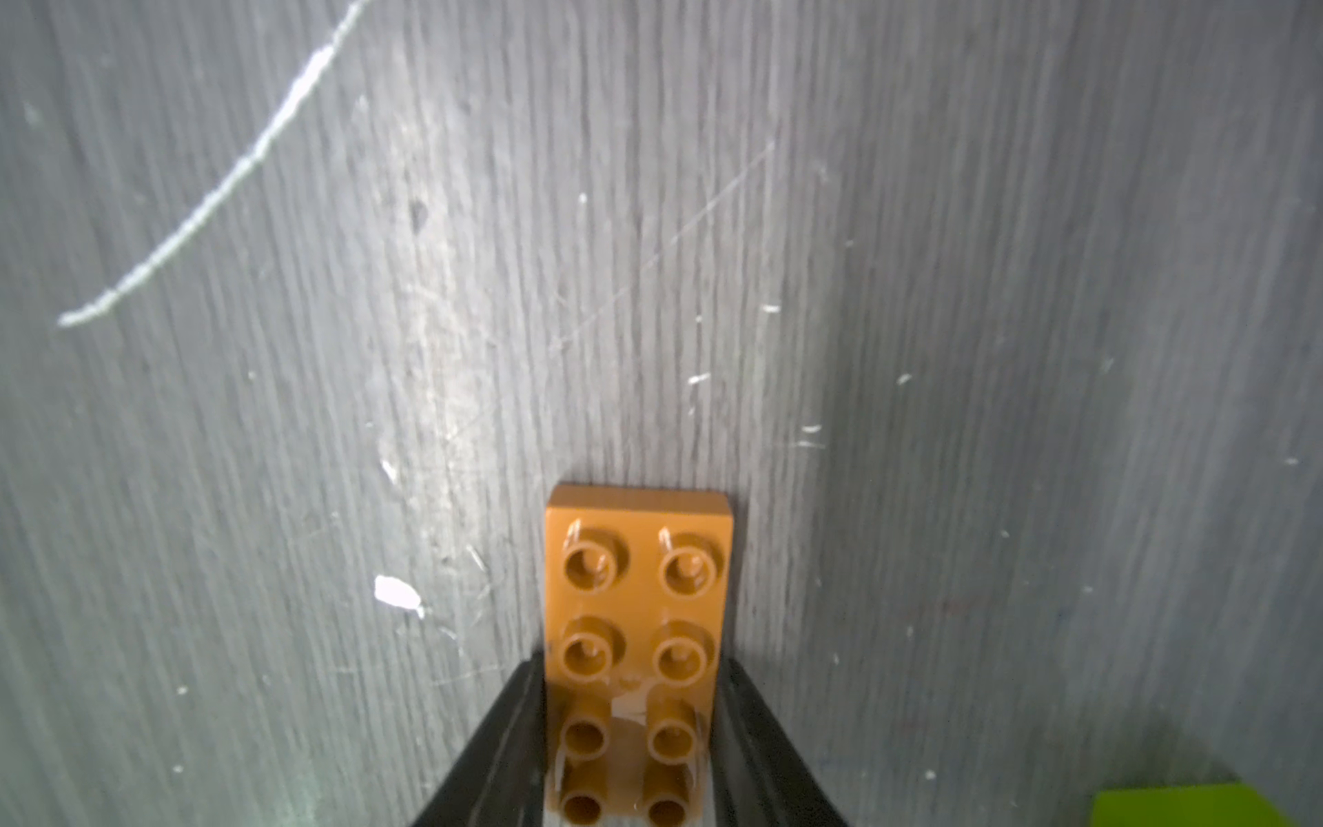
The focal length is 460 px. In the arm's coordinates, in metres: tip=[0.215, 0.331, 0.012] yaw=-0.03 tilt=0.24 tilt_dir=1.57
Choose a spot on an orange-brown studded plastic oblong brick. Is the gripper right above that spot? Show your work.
Orange-brown studded plastic oblong brick: at (637, 573)
Going straight down, the gripper lands at: (647, 679)
Gap right in the picture ≈ -0.002 m
Gap up in the picture ≈ 0.029 m
Picture right, in the arm's axes = (cos(yaw), sin(yaw)) = (cos(-0.03), sin(-0.03)) = (1.000, -0.030)
Picture up, in the arm's axes = (-sin(yaw), cos(yaw)) = (0.030, 1.000)
Move = gap right × picture right + gap up × picture up = -0.002 × (1.000, -0.030) + 0.029 × (0.030, 1.000) = (-0.001, 0.029) m
New position = tip + move = (0.215, 0.331) + (-0.001, 0.029) = (0.214, 0.360) m
Length of the move = √((-0.001)² + 0.029²) = 0.029 m
Lined up (within 0.02 m)? 0.029 ≥ 0.02, so no
